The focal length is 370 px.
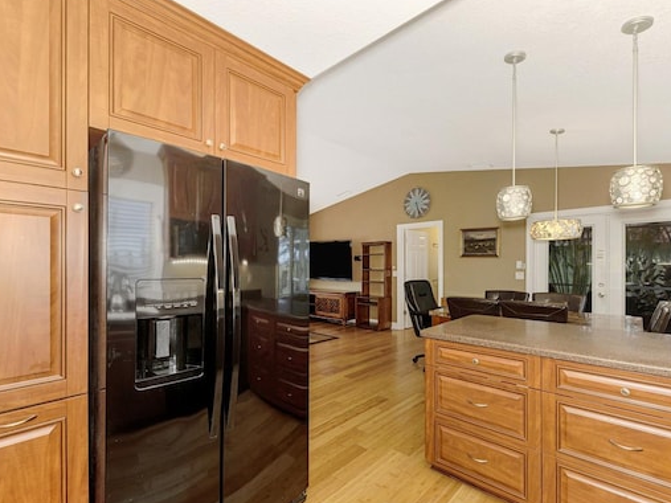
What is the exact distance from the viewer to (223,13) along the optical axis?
1.59 meters

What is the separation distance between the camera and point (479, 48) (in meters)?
2.08

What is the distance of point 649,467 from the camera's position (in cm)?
148

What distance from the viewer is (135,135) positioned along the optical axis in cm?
138

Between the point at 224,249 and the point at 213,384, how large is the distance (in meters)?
0.54

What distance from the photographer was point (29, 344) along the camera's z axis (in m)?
1.18

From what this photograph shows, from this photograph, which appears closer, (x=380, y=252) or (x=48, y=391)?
(x=48, y=391)

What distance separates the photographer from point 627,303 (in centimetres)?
449

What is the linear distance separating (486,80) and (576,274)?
3.61 m

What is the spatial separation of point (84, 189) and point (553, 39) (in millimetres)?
2277

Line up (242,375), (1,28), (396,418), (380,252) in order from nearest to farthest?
(1,28) → (242,375) → (396,418) → (380,252)

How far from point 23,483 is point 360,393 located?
2.75 m

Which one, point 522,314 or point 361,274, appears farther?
point 361,274

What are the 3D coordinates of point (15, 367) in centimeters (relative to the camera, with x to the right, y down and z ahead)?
(-98, 36, 116)

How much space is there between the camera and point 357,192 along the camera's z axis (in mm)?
7227

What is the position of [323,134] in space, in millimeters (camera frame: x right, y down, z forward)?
(-123, -1264, 4060)

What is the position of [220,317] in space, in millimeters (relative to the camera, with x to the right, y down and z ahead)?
(-458, 263, 1492)

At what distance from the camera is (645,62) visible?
206 cm

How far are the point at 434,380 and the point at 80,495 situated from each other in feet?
5.65

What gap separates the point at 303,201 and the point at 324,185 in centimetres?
388

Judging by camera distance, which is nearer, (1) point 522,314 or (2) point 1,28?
(2) point 1,28

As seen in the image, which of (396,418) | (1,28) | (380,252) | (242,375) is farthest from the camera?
(380,252)

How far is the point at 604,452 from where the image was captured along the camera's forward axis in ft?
5.20
